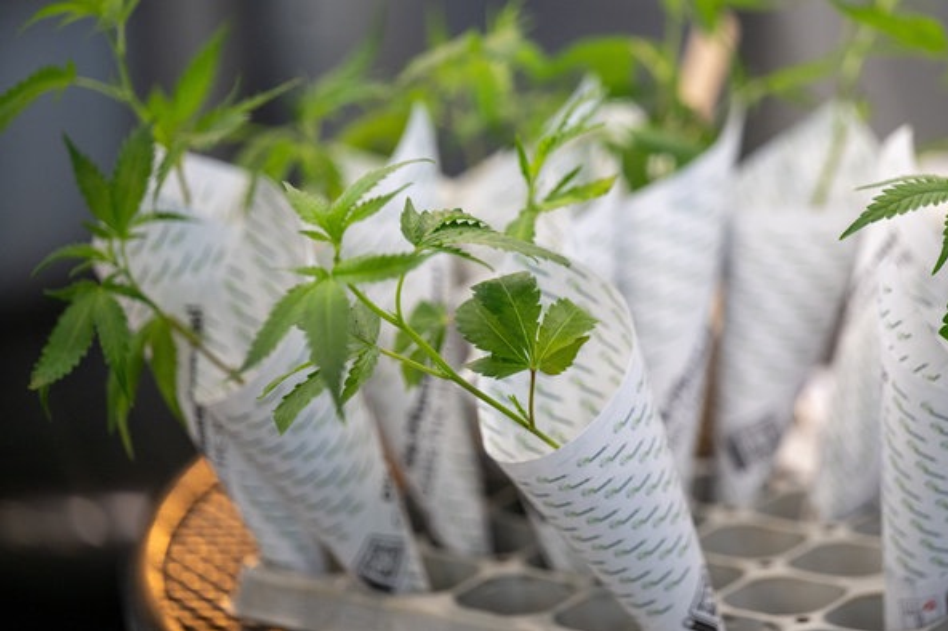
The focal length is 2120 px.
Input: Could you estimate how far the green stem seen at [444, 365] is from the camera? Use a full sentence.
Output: The distance from the camera to the green stem seen at [444, 365] is 678 millimetres.
